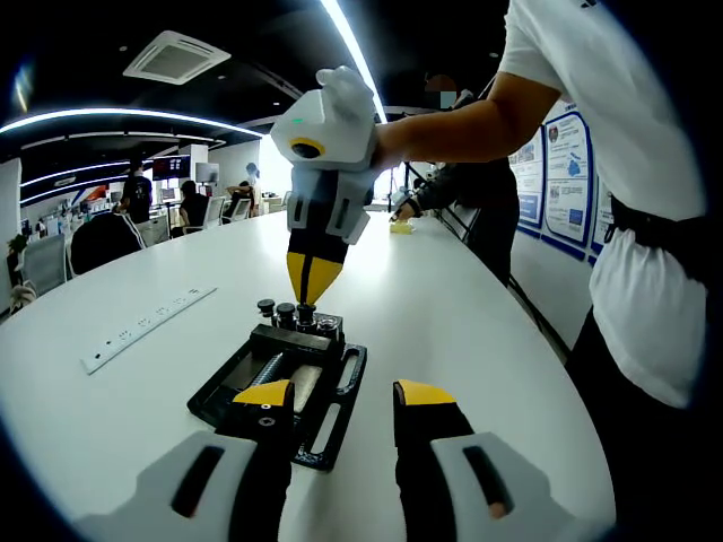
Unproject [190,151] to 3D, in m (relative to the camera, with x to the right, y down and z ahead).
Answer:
(-4.269, -3.238, 4.558)

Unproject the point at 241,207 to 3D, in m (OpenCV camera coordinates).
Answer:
(-1.573, -0.957, 2.995)

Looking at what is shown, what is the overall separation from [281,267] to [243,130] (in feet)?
19.515

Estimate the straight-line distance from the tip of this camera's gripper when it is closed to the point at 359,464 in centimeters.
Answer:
8.0

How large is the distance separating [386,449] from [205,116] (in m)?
5.898

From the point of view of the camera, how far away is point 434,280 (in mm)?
488

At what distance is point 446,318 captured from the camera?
0.338m

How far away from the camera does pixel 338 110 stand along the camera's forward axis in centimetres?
14.0

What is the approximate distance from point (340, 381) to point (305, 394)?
53 millimetres

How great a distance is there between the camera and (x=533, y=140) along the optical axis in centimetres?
179.0

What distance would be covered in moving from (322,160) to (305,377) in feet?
0.599

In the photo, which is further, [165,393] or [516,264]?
[516,264]

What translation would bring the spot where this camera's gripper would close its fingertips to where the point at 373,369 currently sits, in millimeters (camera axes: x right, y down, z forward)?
(17, 40, 121)

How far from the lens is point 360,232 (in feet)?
0.674

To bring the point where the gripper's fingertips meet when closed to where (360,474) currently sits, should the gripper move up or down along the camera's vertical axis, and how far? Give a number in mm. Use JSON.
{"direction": "down", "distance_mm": 81}

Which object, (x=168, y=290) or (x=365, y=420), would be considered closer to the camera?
(x=365, y=420)

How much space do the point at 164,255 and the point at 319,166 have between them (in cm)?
69.4

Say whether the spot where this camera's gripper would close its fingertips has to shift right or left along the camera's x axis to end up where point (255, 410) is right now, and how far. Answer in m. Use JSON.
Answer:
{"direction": "left", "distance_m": 0.042}

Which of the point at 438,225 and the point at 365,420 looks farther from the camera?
the point at 438,225

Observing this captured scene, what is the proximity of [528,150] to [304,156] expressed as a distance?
306.2 cm

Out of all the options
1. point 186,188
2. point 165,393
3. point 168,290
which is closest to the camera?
point 165,393

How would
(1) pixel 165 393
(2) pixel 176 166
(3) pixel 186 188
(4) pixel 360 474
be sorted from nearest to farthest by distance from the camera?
(4) pixel 360 474 < (1) pixel 165 393 < (3) pixel 186 188 < (2) pixel 176 166

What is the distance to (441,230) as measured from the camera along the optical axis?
1170mm

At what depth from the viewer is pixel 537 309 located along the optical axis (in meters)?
1.883

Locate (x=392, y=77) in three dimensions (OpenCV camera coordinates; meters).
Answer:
(0.641, -3.267, 2.900)

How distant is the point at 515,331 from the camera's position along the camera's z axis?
0.298 metres

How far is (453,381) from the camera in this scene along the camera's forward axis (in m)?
0.216
